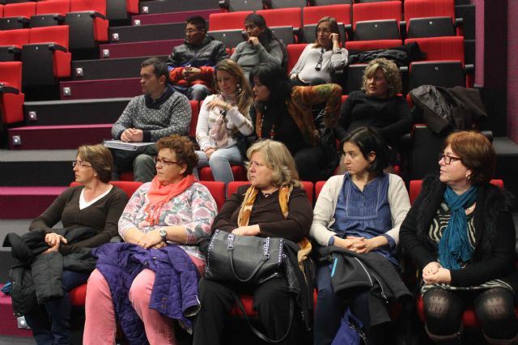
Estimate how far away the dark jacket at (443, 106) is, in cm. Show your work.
Endpoints: (414, 109), (485, 109)
Physical span ≈ 33.0 cm
Span in pixels = 485 - 414 = 71 px
Focal length ≈ 580 px
Depth = focal length · physical span / span in pixels = 580 · 33.0 / 71 = 269.6 cm
